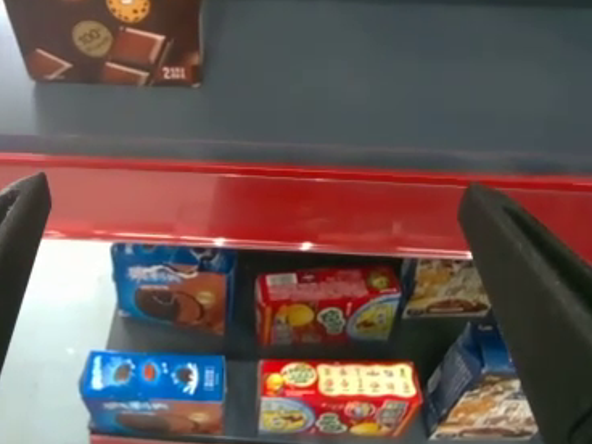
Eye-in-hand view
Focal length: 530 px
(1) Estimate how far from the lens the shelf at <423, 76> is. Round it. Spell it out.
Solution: twenty-eight centimetres
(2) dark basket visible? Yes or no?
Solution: no
